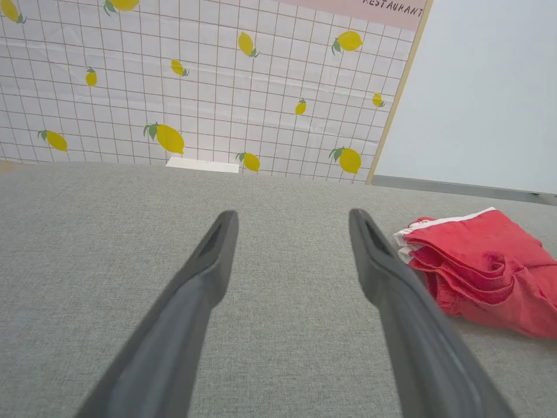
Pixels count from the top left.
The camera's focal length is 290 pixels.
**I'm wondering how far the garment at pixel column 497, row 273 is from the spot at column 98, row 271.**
Around 32.2 cm

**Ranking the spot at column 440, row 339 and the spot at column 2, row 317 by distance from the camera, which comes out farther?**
The spot at column 2, row 317

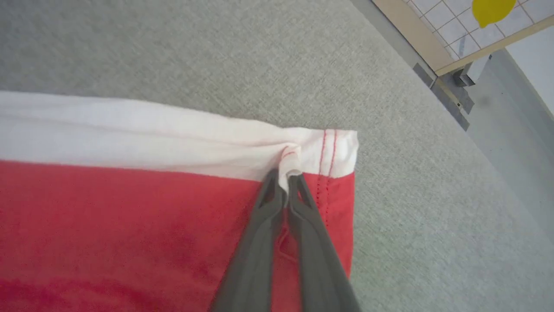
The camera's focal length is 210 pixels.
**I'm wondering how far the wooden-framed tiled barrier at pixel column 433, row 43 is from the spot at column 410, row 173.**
Around 60.0 cm

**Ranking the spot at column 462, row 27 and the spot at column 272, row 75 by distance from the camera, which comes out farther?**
The spot at column 462, row 27

